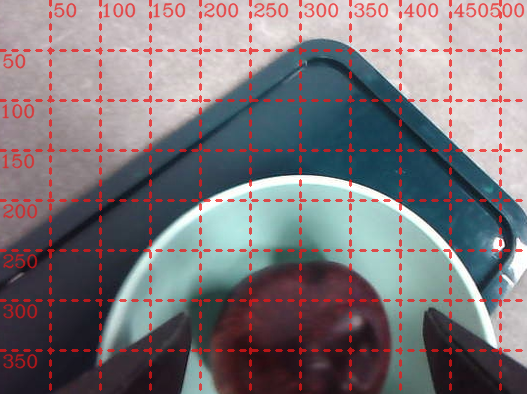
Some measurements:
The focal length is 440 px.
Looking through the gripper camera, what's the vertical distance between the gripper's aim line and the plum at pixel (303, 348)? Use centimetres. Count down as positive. +1.2
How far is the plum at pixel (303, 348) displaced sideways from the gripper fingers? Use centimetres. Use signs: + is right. -0.3
